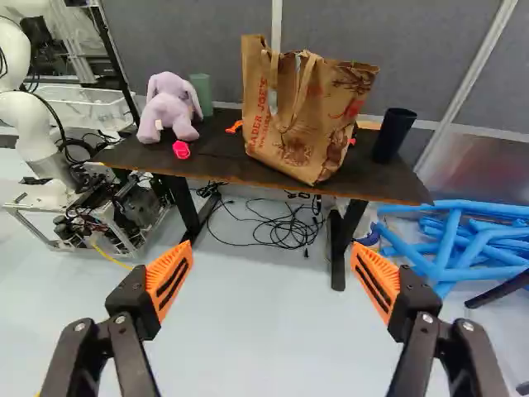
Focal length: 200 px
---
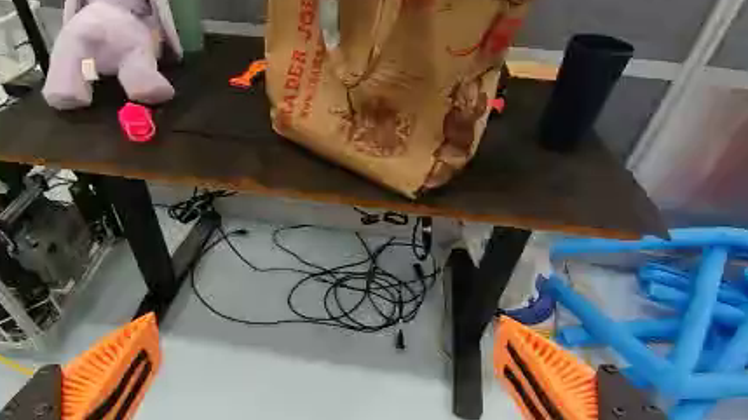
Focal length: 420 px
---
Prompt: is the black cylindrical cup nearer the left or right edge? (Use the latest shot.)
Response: right

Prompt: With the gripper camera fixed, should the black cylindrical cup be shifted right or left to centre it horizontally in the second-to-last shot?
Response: left

